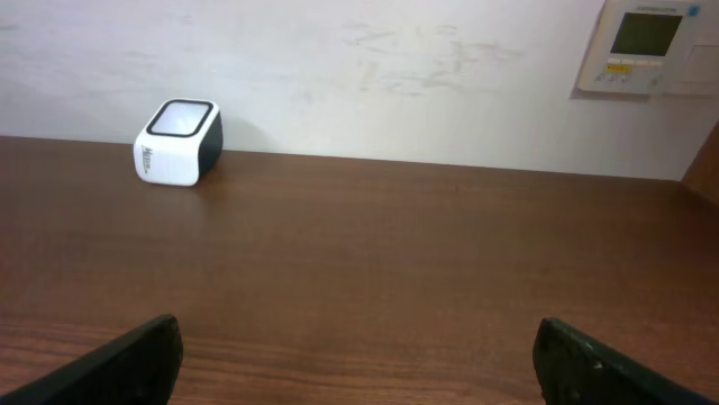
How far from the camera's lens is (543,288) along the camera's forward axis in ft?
1.21

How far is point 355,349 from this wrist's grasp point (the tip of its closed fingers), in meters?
0.21

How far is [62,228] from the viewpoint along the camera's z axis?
1.336 ft

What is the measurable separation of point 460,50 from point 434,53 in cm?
3.9

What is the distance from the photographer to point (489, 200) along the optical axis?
53.1 centimetres

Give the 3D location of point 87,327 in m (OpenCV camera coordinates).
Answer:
(-0.219, 0.103, 0.293)

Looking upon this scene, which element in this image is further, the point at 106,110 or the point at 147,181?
the point at 106,110

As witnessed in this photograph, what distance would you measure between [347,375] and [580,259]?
0.31 m

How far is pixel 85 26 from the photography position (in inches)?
21.38

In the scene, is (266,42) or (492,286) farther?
(266,42)

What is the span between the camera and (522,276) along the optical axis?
0.39 meters

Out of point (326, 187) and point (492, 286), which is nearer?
point (492, 286)

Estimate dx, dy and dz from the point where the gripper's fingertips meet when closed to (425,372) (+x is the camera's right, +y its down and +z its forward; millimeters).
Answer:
(53, 96, 182)

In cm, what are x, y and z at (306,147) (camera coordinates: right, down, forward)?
(-8.7, -9.2, 63.2)

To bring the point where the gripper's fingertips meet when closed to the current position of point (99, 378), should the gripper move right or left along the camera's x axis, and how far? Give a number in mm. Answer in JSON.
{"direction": "left", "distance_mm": 47}

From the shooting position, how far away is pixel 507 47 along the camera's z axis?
0.55 metres

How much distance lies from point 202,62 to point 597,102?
631 millimetres

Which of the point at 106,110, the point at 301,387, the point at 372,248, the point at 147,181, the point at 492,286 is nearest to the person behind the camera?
the point at 301,387

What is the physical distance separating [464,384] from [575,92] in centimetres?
51.0

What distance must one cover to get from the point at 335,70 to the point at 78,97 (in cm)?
42.9

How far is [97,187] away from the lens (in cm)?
49.3

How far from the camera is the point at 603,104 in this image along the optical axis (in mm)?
583

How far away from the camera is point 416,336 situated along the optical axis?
0.31m

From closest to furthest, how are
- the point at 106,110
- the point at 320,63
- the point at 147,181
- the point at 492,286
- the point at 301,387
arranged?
the point at 301,387
the point at 492,286
the point at 147,181
the point at 320,63
the point at 106,110

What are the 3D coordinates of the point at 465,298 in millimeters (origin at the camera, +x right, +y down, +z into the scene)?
(105, 94, 351)

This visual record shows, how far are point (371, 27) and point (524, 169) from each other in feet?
1.17

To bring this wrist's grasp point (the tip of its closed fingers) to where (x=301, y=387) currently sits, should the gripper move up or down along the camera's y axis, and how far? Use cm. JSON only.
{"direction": "down", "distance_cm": 9.9}
